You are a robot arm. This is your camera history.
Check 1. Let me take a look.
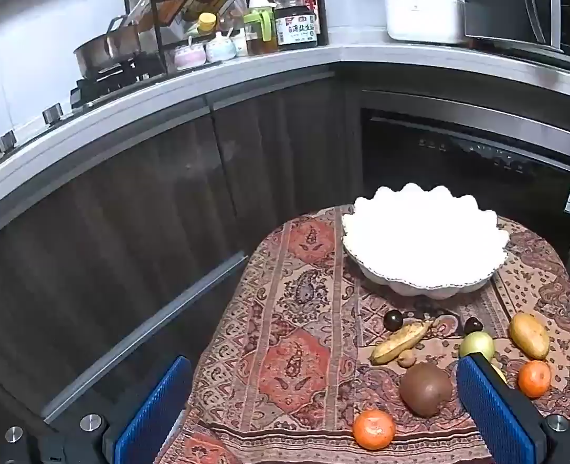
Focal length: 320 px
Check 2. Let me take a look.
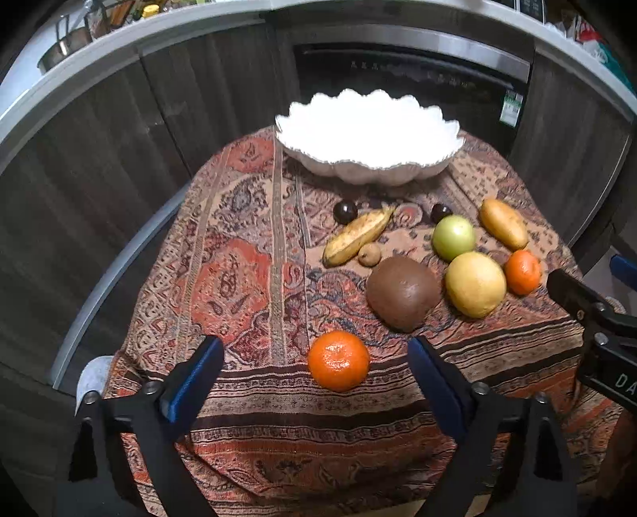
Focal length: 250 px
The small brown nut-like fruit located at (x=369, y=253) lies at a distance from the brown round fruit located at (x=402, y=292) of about 6.6 cm.
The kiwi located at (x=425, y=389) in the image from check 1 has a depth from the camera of 29.5 cm.
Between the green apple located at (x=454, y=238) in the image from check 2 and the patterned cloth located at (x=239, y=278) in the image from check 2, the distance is 22.4 cm.
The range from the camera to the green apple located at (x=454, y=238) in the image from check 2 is 21.3 cm.
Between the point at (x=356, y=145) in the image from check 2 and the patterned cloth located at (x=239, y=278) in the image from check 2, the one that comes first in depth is the patterned cloth located at (x=239, y=278) in the image from check 2.
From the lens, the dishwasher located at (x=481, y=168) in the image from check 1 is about 62.1 cm away.
